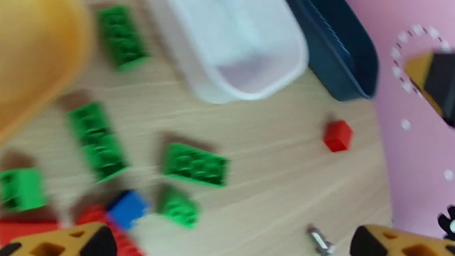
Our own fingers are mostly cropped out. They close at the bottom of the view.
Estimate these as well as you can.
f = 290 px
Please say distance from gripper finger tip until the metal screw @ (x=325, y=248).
Roughly 33.0 cm.

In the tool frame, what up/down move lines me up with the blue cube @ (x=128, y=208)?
8.5 cm down.

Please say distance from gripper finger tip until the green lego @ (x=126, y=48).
Roughly 21.9 cm.

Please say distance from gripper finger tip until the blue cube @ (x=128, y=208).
Roughly 14.9 cm.

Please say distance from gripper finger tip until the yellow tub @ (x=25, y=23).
Roughly 26.5 cm.

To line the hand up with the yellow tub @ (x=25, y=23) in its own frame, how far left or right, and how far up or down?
20.0 cm to the left / 5.9 cm up.

